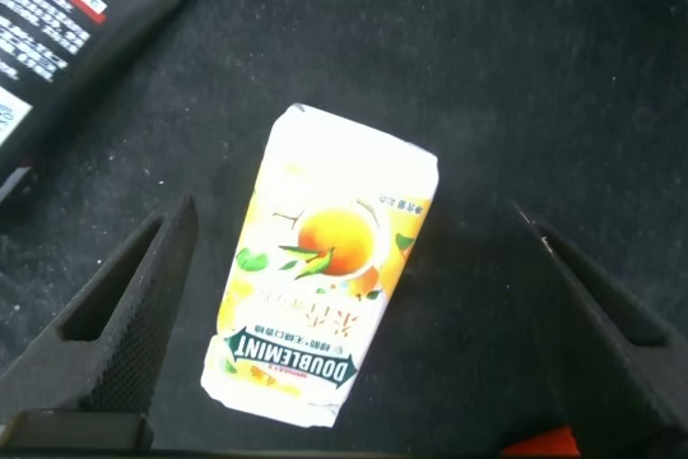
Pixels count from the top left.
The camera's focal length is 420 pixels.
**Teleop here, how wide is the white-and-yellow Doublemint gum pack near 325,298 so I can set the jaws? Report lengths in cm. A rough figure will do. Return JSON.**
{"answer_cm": 4}

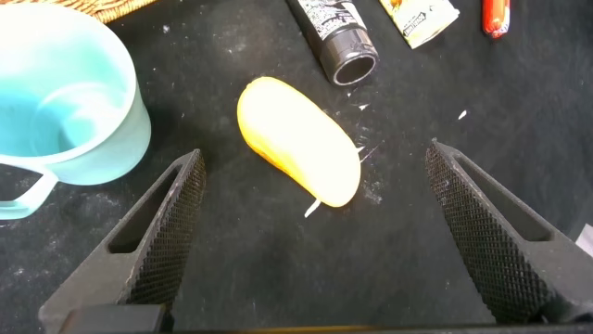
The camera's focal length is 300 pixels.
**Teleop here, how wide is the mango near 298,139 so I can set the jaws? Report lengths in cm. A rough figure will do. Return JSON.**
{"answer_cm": 6}

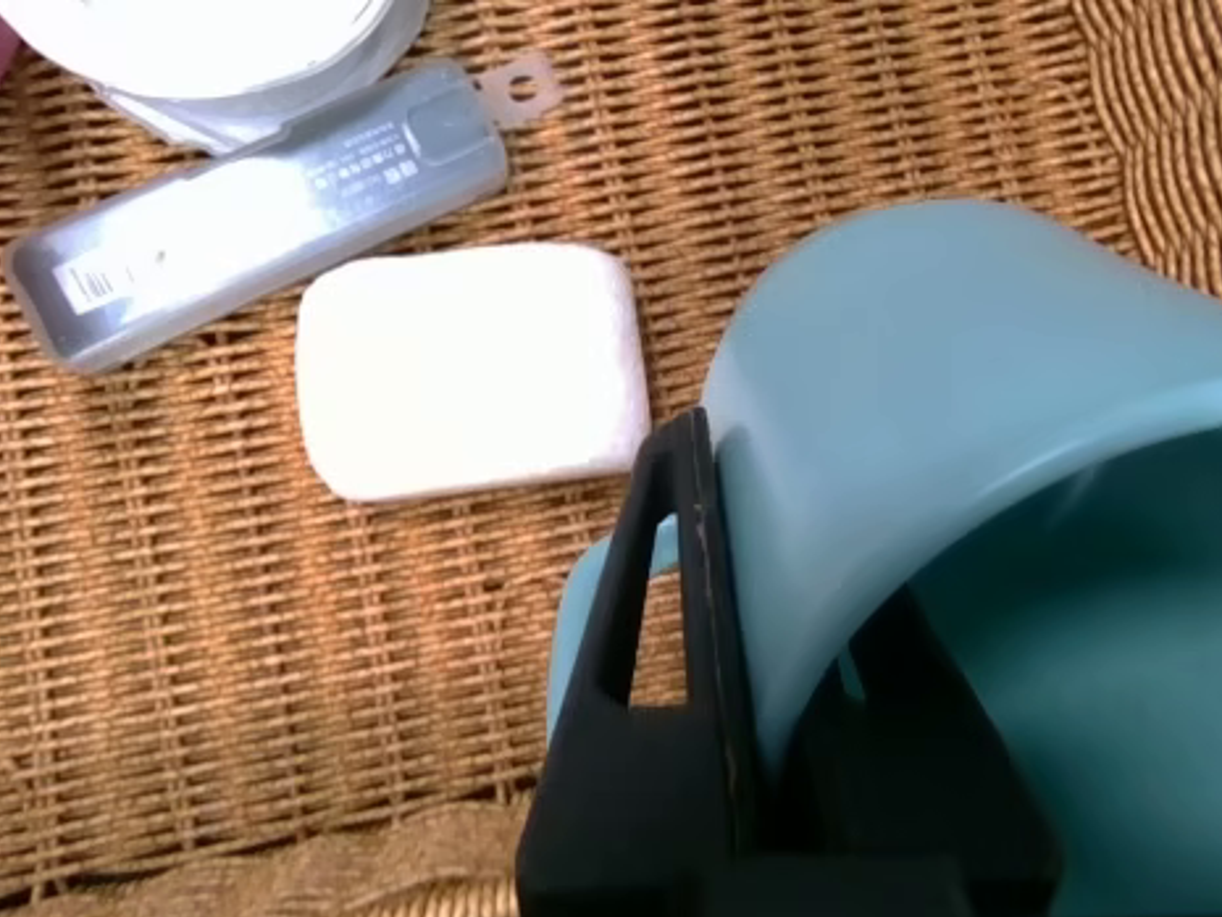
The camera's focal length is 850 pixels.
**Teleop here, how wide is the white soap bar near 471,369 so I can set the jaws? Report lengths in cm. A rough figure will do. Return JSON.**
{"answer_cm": 6}

